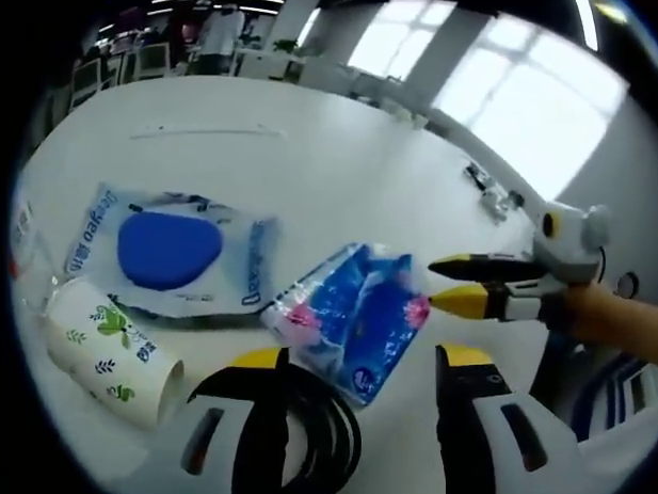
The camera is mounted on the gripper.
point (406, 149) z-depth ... 63.1 centimetres
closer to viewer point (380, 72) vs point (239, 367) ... Point (239, 367)
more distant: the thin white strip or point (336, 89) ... Point (336, 89)
